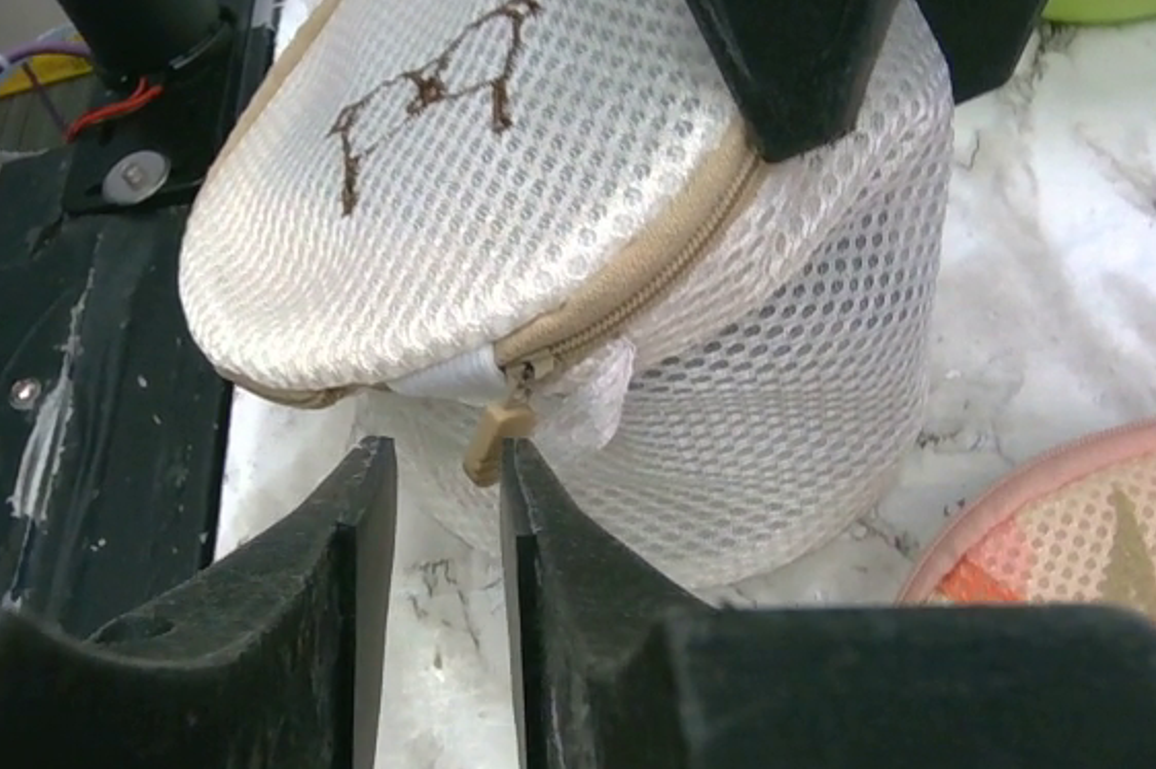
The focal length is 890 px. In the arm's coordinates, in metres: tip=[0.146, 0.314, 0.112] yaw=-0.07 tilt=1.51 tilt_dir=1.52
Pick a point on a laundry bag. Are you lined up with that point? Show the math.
Laundry bag: pixel (504, 245)
Where the gripper would land if it went straight down: (460, 486)
Error right in the picture: about 0.014 m
Error up in the picture: about 0.028 m
Picture right, in the arm's axes = (cos(yaw), sin(yaw)) = (cos(-0.07), sin(-0.07)) = (0.998, -0.070)
Picture up, in the arm's axes = (-sin(yaw), cos(yaw)) = (0.070, 0.998)
Move = error right * picture right + error up * picture up = 0.014 * (0.998, -0.070) + 0.028 * (0.070, 0.998) = (0.016, 0.027) m
New position = tip + move = (0.146, 0.314) + (0.016, 0.027) = (0.162, 0.341) m
Length of the move = sqrt(0.016^2 + 0.027^2) = 0.031 m
Lined up (within 0.02 m)? 0.031 >= 0.02, so no
